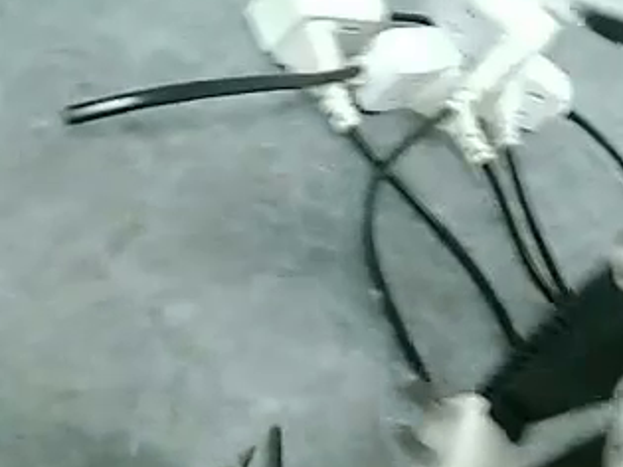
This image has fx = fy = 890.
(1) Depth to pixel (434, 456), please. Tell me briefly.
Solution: Roughly 20.2 centimeters.
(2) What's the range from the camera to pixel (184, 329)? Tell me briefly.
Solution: 24.7 centimeters, roughly.
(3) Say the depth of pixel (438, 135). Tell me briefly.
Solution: It's roughly 38.9 centimeters from the lens.
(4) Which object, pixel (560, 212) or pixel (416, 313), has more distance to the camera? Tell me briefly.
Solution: Probably pixel (560, 212).
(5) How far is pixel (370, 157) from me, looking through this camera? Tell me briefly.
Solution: Estimated at 34.0 centimeters.
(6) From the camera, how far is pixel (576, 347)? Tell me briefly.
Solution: 19.1 centimeters, roughly.
